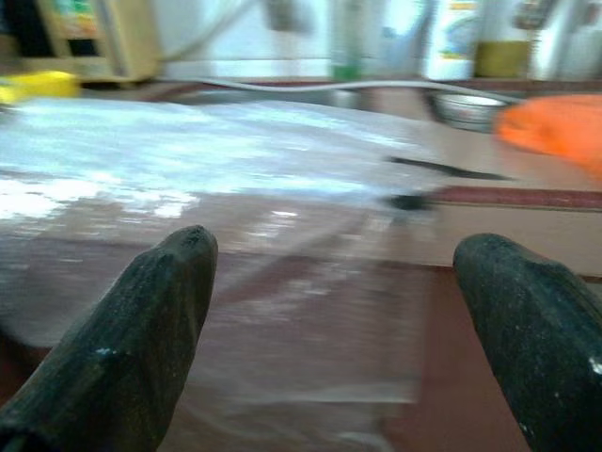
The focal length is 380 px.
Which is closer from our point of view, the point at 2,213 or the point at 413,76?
the point at 2,213

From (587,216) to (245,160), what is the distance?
293 millimetres

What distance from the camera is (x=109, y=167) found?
0.370 meters

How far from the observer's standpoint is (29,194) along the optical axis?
1.269 ft

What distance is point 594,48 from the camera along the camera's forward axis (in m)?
0.677

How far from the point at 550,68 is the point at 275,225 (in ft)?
2.225

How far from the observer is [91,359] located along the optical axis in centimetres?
5.5

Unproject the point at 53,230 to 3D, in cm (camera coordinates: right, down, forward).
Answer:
(-26.4, 1.1, 40.2)

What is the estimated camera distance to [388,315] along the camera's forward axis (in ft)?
1.220

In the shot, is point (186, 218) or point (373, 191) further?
point (186, 218)

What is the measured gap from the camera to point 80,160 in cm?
38.0

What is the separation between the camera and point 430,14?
2.294 ft

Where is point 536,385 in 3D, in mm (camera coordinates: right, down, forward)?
(43, 30, 68)

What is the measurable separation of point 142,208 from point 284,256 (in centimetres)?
14.3

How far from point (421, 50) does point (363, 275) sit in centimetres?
59.0

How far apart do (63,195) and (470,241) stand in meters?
0.397

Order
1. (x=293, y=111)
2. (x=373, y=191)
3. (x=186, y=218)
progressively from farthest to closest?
(x=293, y=111) > (x=186, y=218) > (x=373, y=191)

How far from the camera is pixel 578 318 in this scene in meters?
0.061

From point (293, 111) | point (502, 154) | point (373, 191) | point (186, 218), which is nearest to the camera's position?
point (373, 191)

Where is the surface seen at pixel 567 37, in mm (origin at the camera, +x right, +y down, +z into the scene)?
(484, -329, 678)

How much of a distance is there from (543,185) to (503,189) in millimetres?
40

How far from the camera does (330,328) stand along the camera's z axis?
0.394 m
